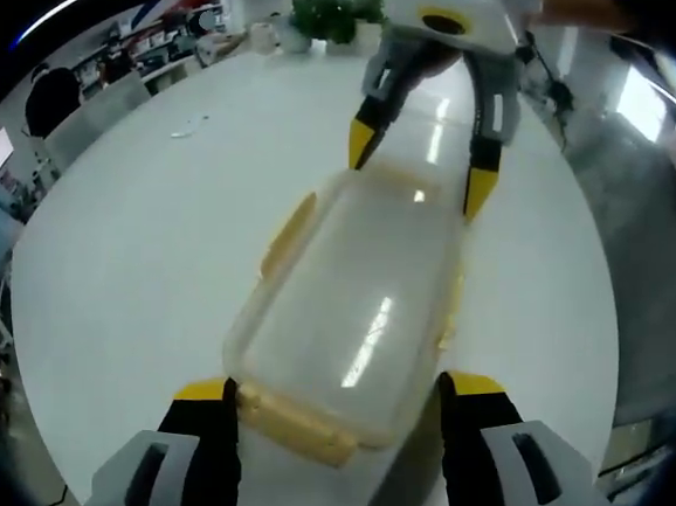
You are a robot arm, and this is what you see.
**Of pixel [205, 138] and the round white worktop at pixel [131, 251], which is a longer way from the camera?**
Pixel [205, 138].

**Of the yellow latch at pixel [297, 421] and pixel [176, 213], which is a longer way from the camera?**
Pixel [176, 213].

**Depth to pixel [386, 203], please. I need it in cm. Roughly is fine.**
Approximately 19 centimeters.

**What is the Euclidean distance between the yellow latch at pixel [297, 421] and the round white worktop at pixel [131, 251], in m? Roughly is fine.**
Approximately 0.20 meters.

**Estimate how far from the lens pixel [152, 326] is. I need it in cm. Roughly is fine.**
Approximately 13 centimeters.

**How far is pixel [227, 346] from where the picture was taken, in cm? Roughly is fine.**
Approximately 12 centimeters.

